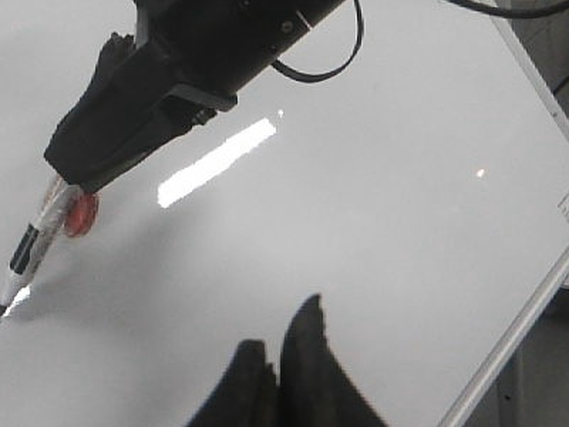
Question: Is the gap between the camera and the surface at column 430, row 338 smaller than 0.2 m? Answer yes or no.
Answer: No.

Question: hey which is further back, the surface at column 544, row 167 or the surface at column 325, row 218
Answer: The surface at column 544, row 167.

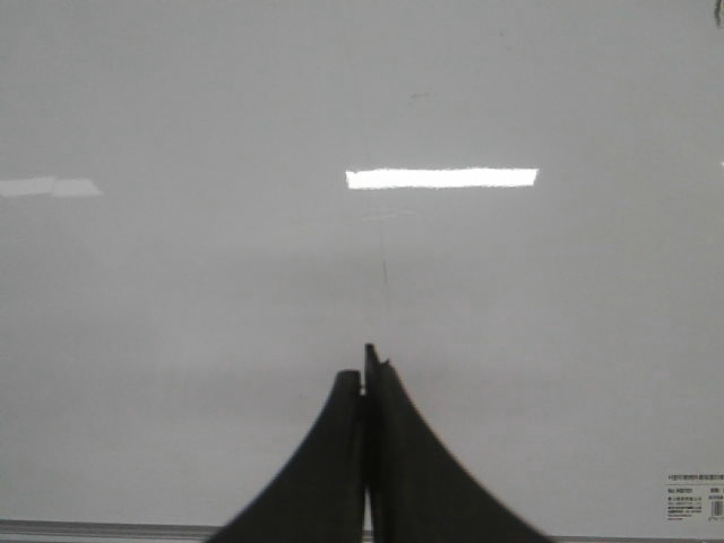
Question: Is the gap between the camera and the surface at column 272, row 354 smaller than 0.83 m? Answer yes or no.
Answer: Yes.

